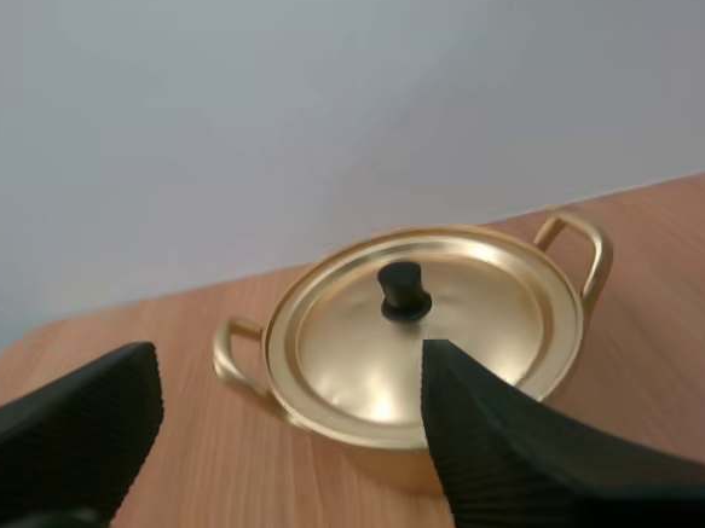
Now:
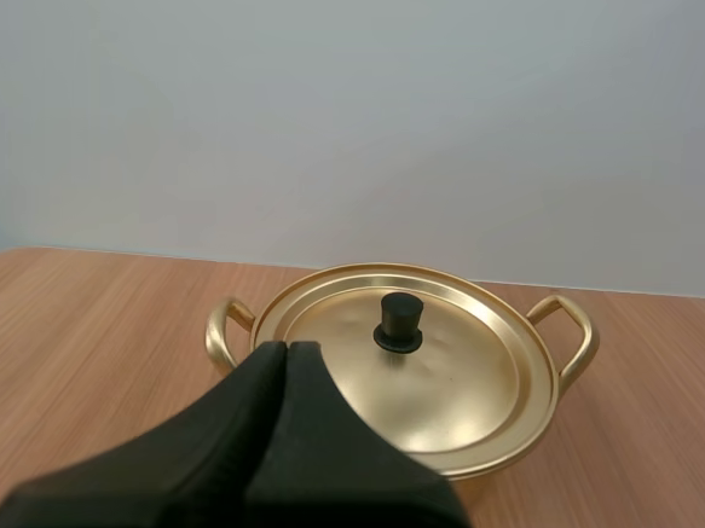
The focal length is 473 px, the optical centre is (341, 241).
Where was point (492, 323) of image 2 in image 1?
[500, 261]
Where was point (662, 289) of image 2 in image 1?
[677, 170]
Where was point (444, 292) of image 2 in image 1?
[443, 247]
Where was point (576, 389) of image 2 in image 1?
[610, 300]
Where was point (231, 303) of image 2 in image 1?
[233, 322]
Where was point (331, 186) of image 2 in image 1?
[310, 174]
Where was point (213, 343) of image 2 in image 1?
[222, 368]
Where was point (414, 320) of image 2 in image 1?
[416, 285]
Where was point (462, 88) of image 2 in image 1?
[406, 34]
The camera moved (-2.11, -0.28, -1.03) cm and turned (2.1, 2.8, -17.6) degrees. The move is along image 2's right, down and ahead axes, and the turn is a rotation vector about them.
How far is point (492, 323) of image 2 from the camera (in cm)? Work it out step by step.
In image 1: (500, 261)
Lens distortion: small
Without the rotation = (500, 261) rotated by (-2.1, -2.8, 17.6) degrees = (460, 321)
Disparity in x = 460 - 492 = -32 px
Pixels from centre = 460 - 341 = 119 px
Depth = (focal length * move right - pixels from centre * move ahead) / disparity = (473 * (-2.11) - 119 * (-1.03)) / (-32) = (-998.03 - (-122.57)) / (-32) = -875.46 / (-32) = 27.4 cm
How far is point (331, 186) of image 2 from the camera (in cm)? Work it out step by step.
In image 1: (310, 174)
Lens distortion: small
Without the rotation = (310, 174) rotated by (-2.1, -2.8, 17.6) degrees = (306, 181)
Disparity in x = 306 - 331 = -25 px
Pixels from centre = 306 - 341 = -35 px
Depth = (focal length * move right - pixels from centre * move ahead) / disparity = (473 * (-2.11) - (-35) * (-1.03)) / (-25) = (-998.03 - 36.05) / (-25) = -1034.08 / (-25) = 41.4 cm
